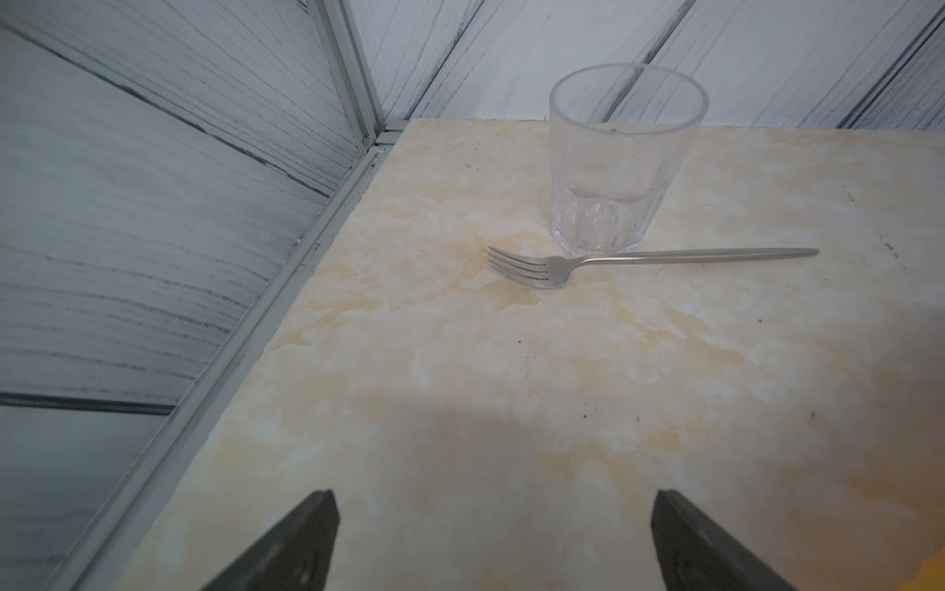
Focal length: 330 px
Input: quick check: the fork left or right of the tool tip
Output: Right, no doubt.
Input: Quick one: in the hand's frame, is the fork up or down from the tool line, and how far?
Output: I'd say 0.7 cm up.
